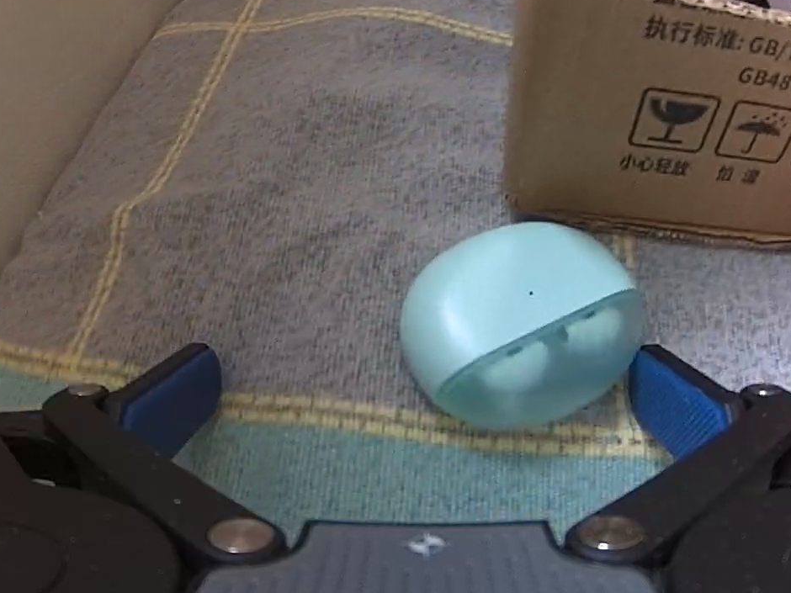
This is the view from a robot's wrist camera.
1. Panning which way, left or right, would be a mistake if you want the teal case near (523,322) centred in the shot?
left
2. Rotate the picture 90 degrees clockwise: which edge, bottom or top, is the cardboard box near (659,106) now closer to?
bottom
